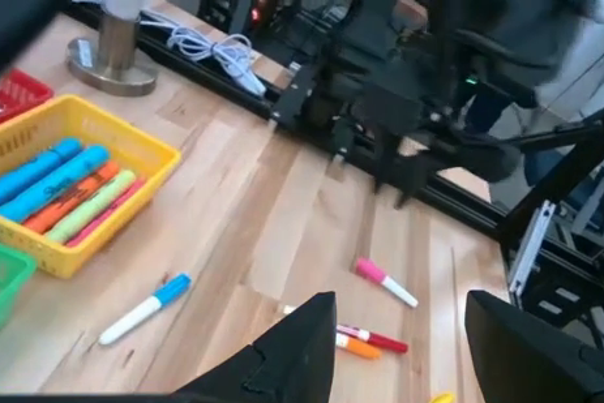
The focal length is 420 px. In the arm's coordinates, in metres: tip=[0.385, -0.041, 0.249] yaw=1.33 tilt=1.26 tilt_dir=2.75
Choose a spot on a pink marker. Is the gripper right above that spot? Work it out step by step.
Pink marker: pixel (368, 269)
Going straight down, the gripper lands: below the picture
Gap right in the picture ≈ 0.103 m
Gap up in the picture ≈ 0.287 m
Picture right, in the arm's axes = (cos(yaw), sin(yaw)) = (cos(1.33), sin(1.33)) = (0.238, 0.971)
Picture up, in the arm's axes = (-sin(yaw), cos(yaw)) = (-0.971, 0.238)
Move = gap right × picture right + gap up × picture up = 0.103 × (0.238, 0.971) + 0.287 × (-0.971, 0.238) = (-0.254, 0.168) m
Target = tip + move = (0.385, -0.041) + (-0.254, 0.168) = (0.131, 0.127) m
Distance to move = √((-0.254)² + 0.168²) = 0.305 m
Lined up (within 0.02 m)? 0.305 ≥ 0.02, so no
